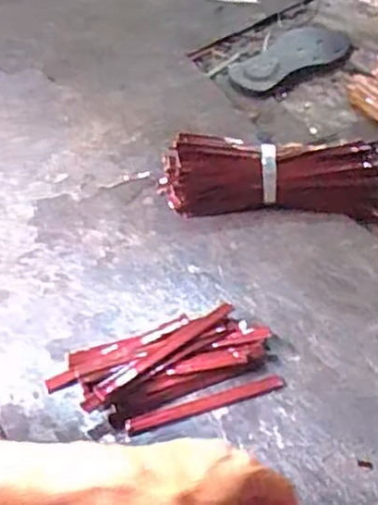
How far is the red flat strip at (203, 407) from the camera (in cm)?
61.8
